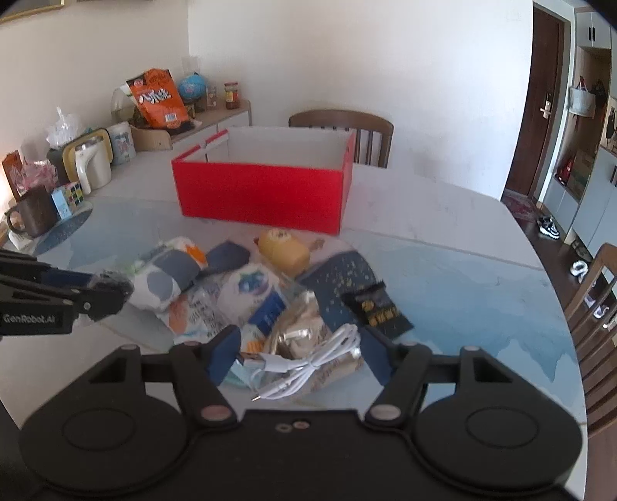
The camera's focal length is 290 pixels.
how far the surface at (410, 208) from the red box at (262, 197)
Round it. Write numbers in words.
Answer:
twenty-eight centimetres
How far is the red box at (262, 197) from where the picture was taken? Round it. Write numbers in words.
Answer:
forty-two centimetres
Which is further into the scene, the surface at (79, 371) or the surface at (519, 108)?
Answer:
the surface at (519, 108)
